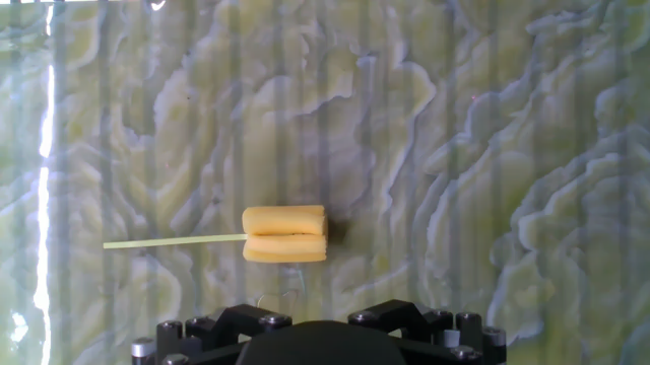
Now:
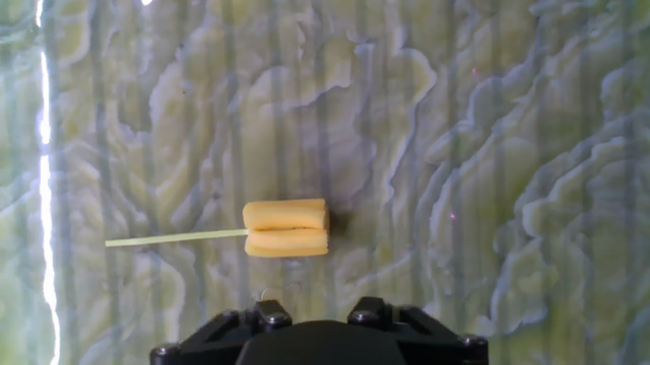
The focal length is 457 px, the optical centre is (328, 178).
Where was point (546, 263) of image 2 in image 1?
[542, 276]
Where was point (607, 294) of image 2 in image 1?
[603, 309]
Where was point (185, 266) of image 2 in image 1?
[182, 270]
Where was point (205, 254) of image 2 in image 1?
[203, 259]
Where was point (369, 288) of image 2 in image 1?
[365, 298]
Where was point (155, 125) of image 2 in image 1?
[159, 129]
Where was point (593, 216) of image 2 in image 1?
[588, 231]
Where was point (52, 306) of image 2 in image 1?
[44, 308]
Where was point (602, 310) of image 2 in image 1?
[598, 326]
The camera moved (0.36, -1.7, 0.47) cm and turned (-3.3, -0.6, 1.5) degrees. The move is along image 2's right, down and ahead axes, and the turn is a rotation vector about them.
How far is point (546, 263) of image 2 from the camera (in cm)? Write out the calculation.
In image 1: (542, 276)
Lens distortion: small
Without the rotation = (542, 276) rotated by (3.3, 0.6, -1.5) degrees = (548, 244)
Shift in y = 244 − 263 = -19 px
Pixels from centre = 244 − 178 = 66 px
Depth = (focal length × move down − pixels from centre × move ahead) / shift = (457 × (-1.7) − 66 × 0.47) / (-19) = (-776.9 − 31.02) / (-19) = -807.92 / (-19) = 42.5 cm
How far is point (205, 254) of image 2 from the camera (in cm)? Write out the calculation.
In image 1: (203, 259)
Lens distortion: small
Without the rotation = (203, 259) rotated by (3.3, 0.6, -1.5) degrees = (211, 235)
Shift in y = 235 − 254 = -19 px
Pixels from centre = 235 − 178 = 57 px
Depth = (focal length × move down − pixels from centre × move ahead) / shift = (457 × (-1.7) − 57 × 0.47) / (-19) = (-776.9 − 26.79) / (-19) = -803.69 / (-19) = 42.3 cm
